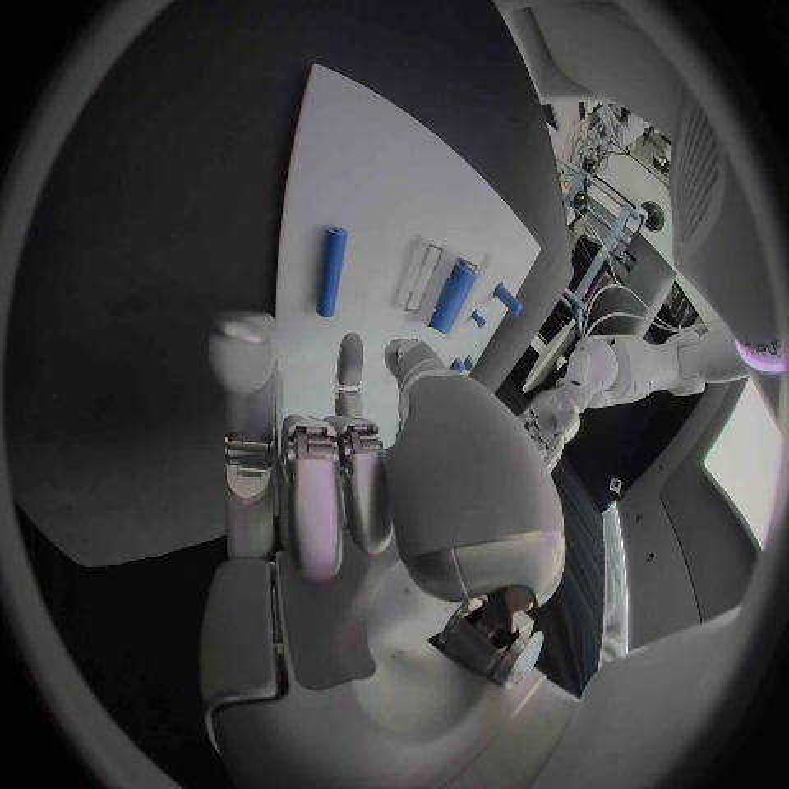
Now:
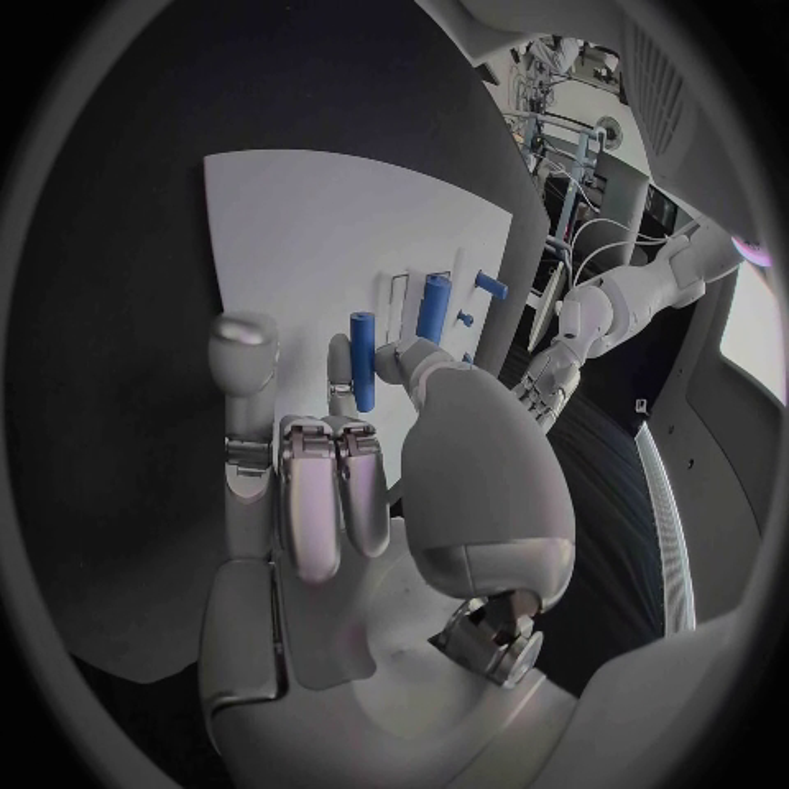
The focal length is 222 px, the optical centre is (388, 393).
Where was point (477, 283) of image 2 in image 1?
[496, 293]
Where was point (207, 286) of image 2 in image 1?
[276, 171]
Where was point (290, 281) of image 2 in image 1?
[346, 203]
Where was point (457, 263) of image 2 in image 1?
[484, 265]
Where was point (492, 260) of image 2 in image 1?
[513, 280]
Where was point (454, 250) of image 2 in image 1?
[483, 252]
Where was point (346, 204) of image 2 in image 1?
[409, 163]
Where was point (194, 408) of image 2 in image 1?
[223, 277]
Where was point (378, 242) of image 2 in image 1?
[425, 209]
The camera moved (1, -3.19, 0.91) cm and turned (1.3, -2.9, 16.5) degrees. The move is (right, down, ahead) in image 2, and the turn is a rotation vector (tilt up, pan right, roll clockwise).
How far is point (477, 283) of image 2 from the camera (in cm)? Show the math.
Match in image 1: (496, 293)
Lens distortion: too large to triangulate
Depth ≈ 27.1 cm
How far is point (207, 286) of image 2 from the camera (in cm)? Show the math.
Match in image 1: (276, 171)
Lens distortion: too large to triangulate
Depth ≈ 8.7 cm
